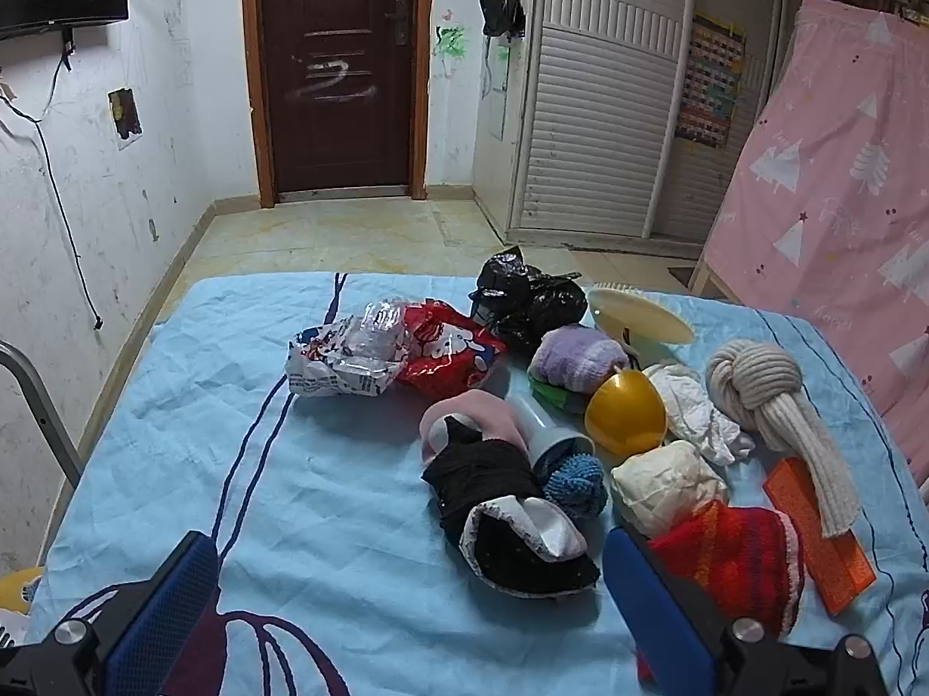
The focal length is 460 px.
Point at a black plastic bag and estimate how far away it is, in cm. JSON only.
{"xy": [526, 298], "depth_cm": 26.1}
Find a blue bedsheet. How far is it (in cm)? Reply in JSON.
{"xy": [329, 540], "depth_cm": 18.5}
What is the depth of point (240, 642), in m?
0.151
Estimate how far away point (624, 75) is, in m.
1.423
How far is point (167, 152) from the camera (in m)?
1.592
